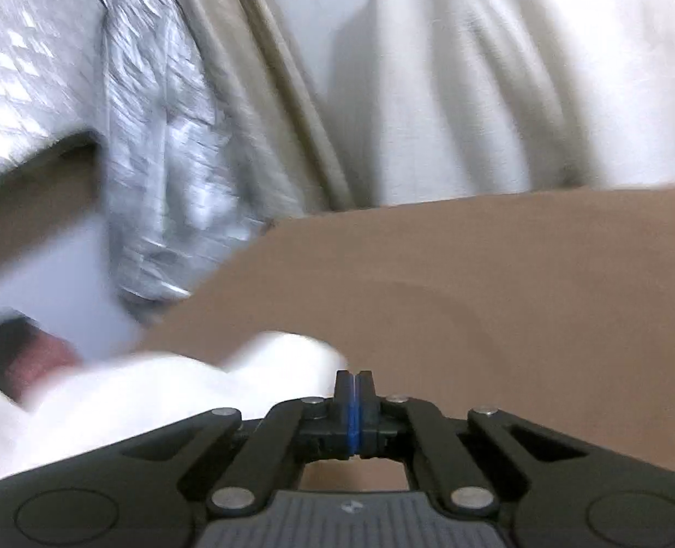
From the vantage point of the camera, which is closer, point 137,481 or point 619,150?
point 137,481

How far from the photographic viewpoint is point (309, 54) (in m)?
1.088

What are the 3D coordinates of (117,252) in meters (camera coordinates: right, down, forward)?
(-0.484, -0.050, 0.808)

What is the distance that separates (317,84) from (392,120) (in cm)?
49.5

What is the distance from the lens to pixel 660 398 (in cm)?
20.1

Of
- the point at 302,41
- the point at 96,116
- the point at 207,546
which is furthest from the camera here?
the point at 302,41

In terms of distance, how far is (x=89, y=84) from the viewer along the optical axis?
2.158ft

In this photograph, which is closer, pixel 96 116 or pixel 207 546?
pixel 207 546

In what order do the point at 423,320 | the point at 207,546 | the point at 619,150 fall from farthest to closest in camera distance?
the point at 619,150
the point at 423,320
the point at 207,546

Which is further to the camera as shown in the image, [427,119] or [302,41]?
[302,41]

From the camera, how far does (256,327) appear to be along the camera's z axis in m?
0.470

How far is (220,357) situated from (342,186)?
78.0cm

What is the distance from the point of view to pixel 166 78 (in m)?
0.820

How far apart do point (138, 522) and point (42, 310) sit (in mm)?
896

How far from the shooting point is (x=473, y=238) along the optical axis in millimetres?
461

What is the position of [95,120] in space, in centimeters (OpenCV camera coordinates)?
(-49.2, -31.4, 68.2)

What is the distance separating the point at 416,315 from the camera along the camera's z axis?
1.258 feet

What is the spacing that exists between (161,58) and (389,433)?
3.244ft

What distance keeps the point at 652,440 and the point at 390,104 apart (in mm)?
705

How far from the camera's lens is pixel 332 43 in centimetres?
103.4

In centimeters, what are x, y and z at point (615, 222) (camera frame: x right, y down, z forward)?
(30.6, -6.0, 37.3)

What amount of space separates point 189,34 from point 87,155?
1.237 ft

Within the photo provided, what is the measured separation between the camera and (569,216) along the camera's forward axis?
0.418m
